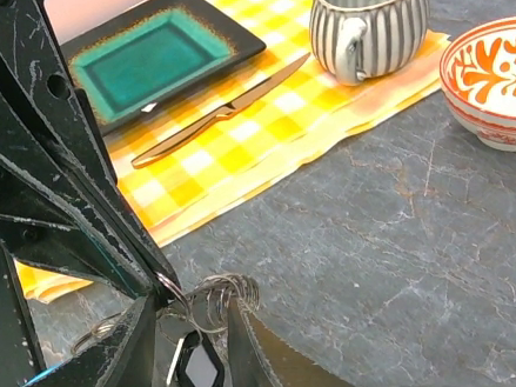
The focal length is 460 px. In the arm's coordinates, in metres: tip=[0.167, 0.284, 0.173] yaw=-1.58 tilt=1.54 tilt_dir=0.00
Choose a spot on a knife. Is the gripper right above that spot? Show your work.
Knife: pixel (266, 85)
Where the gripper would land: (210, 345)
Error right in the picture ≈ 0.039 m
Error up in the picture ≈ 0.330 m
Picture right, in the arm's axes = (cos(yaw), sin(yaw)) = (cos(-1.58), sin(-1.58)) = (-0.009, -1.000)
Picture up, in the arm's axes = (-sin(yaw), cos(yaw)) = (1.000, -0.009)
Move = error right · picture right + error up · picture up = 0.039 · (-0.009, -1.000) + 0.330 · (1.000, -0.009) = (0.330, -0.042) m
Target = tip + move = (0.167, 0.284) + (0.330, -0.042) = (0.497, 0.242) m
Distance to move = √(0.330² + (-0.042)²) = 0.333 m
Lined up (within 0.02 m)? 0.333 ≥ 0.02, so no
